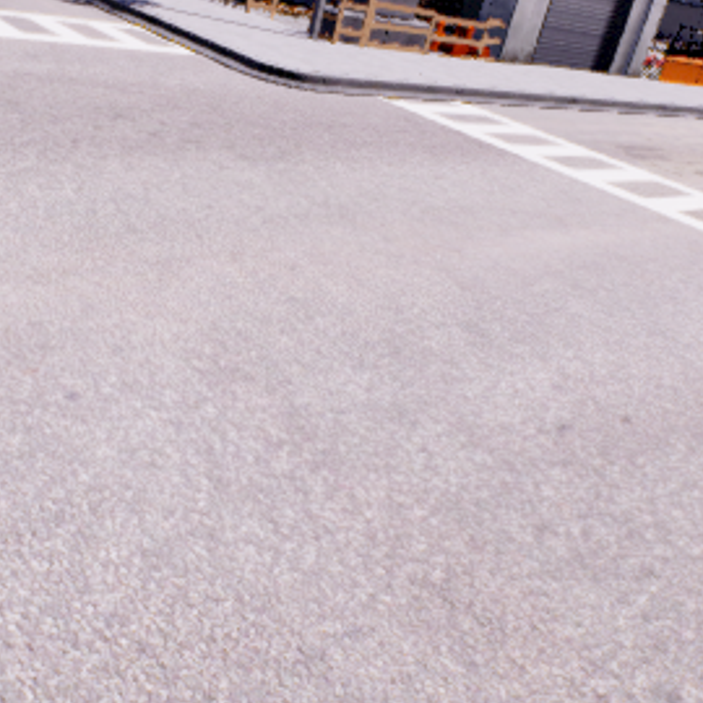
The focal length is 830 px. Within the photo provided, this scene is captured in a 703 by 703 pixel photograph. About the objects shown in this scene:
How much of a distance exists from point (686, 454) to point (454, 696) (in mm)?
3390

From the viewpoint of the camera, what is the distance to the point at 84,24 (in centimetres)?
1740

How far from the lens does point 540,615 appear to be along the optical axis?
4523mm

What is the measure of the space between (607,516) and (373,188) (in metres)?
6.47

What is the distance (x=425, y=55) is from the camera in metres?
24.3

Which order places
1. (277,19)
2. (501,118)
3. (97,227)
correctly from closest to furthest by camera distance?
(97,227) < (501,118) < (277,19)

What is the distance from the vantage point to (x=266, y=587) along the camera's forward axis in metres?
4.15

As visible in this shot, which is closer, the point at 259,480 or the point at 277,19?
the point at 259,480

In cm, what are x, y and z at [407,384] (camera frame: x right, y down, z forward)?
(39, 22, 637)

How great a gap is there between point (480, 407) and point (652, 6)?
30.2m

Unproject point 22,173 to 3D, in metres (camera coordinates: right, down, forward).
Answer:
(-3.47, -1.88, 8.30)

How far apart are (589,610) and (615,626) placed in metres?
0.14

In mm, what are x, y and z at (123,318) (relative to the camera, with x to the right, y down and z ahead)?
(-1732, -260, 6121)

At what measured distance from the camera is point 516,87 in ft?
73.0

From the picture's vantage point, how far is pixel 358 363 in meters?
6.46

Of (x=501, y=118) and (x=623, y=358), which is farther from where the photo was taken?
(x=501, y=118)

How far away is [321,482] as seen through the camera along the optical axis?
5.00 m

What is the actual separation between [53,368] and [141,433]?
33.9 inches

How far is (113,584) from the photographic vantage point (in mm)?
3885

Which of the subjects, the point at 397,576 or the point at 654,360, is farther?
the point at 654,360

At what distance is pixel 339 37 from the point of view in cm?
2246

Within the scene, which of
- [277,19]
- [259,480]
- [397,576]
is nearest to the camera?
[397,576]

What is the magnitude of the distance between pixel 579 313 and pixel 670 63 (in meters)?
30.0
